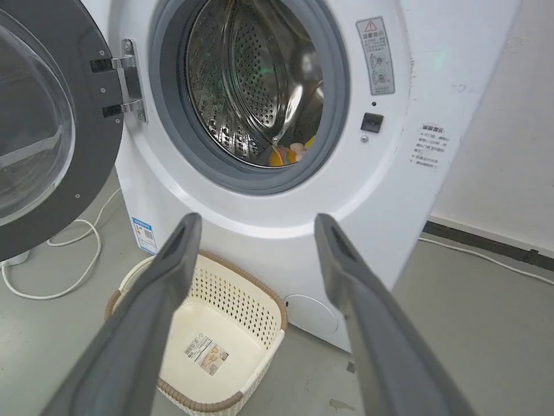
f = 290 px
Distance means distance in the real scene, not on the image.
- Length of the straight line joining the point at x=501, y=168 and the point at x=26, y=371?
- Approx. 1210 mm.
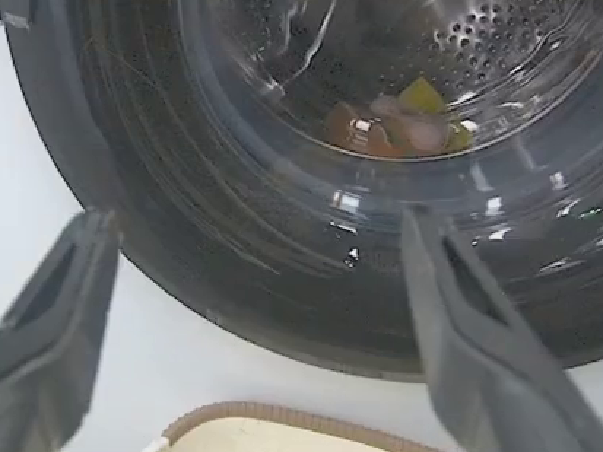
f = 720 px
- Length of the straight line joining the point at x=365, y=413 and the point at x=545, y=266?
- Approx. 203 mm.
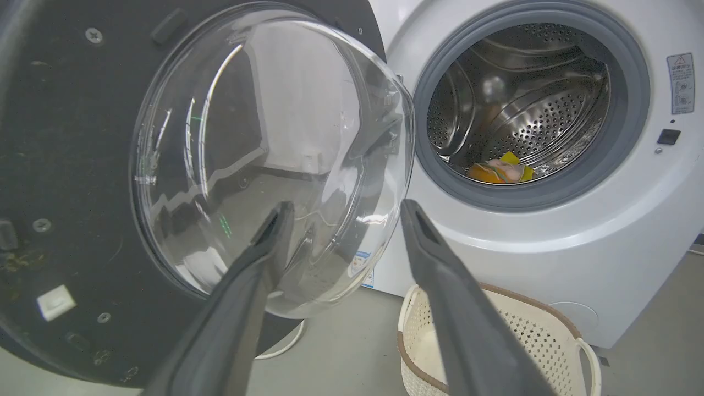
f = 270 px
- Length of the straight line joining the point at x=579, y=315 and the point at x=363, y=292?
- Approx. 476 mm.
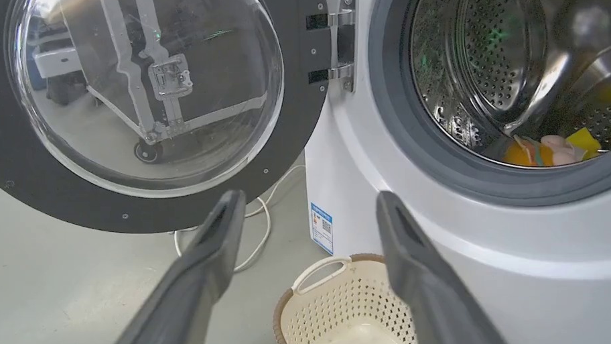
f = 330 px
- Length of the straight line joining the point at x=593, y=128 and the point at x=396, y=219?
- Approx. 701 mm.
